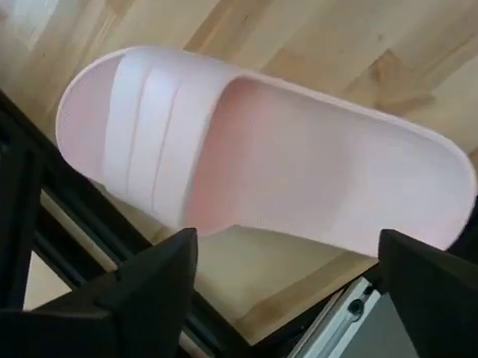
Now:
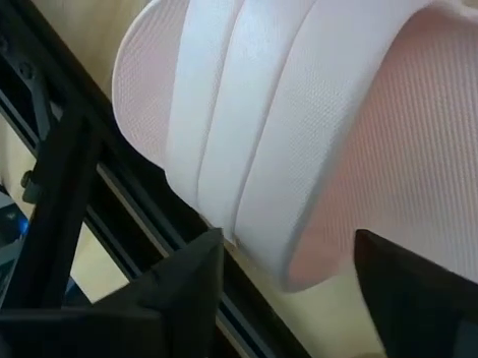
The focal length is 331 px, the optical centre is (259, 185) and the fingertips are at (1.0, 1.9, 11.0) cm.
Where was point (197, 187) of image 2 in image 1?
[127, 184]
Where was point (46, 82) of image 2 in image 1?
out of view
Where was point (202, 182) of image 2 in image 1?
[131, 180]
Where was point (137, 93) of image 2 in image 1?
[77, 128]
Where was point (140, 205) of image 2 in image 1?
[80, 219]
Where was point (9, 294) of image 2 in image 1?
out of view
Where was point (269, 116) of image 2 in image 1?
[167, 135]
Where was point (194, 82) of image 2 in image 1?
[123, 118]
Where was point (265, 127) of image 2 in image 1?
[166, 141]
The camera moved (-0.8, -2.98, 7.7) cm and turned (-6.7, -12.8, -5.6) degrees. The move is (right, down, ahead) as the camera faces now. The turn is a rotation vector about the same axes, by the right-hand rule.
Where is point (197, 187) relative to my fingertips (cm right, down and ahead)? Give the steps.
Match in image 1: (127, 184)
Lens distortion: small
Without the rotation = (127, 184) rotated by (6.7, 12.8, 5.6) degrees = (209, 137)
Shift in y = 137 − 187 = -50 px
Pixels from centre = 137 − 185 = -48 px
Depth = (focal length × move down − pixels from centre × move ahead) ÷ shift = (331 × (-2.98) − (-48) × 7.7) ÷ (-50) = (-986.38 − (-369.6)) ÷ (-50) = -616.78 ÷ (-50) = 12.3 cm
Right of the camera = (x − centre x) × depth ÷ focal length = (197 − 259) × 12.3 ÷ 331 = -2.3 cm
Down from the camera = (y − centre y) × depth ÷ focal length = (187 − 185) × 12.3 ÷ 331 = 0.1 cm
Offset = (right, down, depth) − fingertips = (-2.3, 0.1, 12.3) − (1.0, 1.9, 11.0) = (-3.3, -1.8, 1.3) cm
Between the fingers? no
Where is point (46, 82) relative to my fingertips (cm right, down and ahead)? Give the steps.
Match in image 1: out of view, so can't triangulate
Depth ≈ 19.0 cm
Right of the camera ≈ -12.4 cm
Down from the camera ≈ -6.0 cm
Offset = (right, down, depth) − fingertips = (-12.4, -6.0, 19.0) − (1.0, 1.9, 11.0) = (-13.4, -7.9, 8.0) cm
Between the fingers? no
